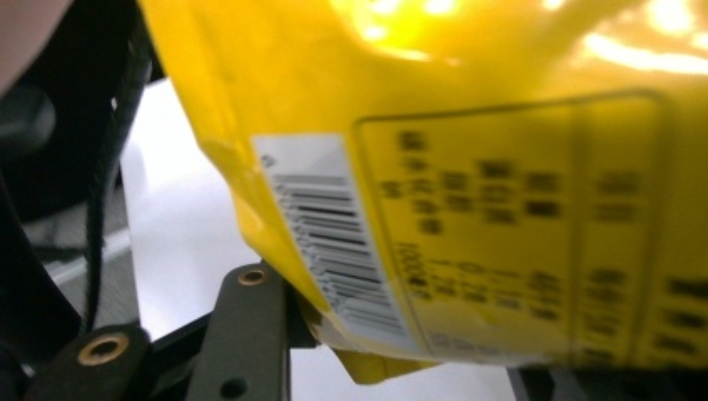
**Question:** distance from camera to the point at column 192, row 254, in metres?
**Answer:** 0.219

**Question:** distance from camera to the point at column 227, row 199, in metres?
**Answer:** 0.246

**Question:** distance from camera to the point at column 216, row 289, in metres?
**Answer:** 0.200

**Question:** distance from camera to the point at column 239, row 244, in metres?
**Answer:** 0.219

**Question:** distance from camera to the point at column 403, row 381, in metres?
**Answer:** 0.155

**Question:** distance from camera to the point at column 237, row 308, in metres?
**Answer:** 0.073

